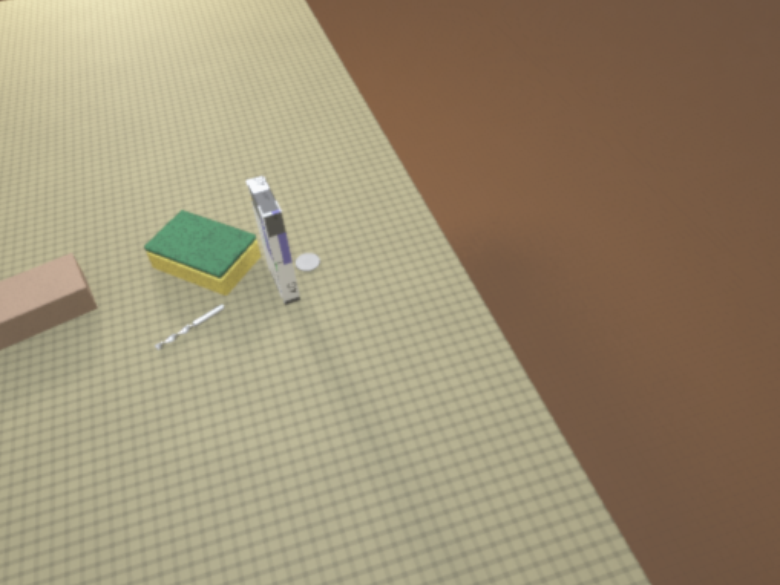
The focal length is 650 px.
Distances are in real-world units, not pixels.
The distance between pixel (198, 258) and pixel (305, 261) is 10.2 cm.
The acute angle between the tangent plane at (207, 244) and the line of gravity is 90°.
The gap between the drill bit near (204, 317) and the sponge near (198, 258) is 1.3 cm.
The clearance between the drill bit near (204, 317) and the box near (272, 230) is 5.2 cm.
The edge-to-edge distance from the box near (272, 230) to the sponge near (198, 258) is 1.5 cm.
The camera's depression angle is 48°.
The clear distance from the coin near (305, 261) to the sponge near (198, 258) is 3.6 cm.
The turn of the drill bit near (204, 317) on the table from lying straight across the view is 42°.
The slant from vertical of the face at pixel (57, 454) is 90°.
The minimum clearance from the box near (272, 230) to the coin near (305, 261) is 1.0 cm.
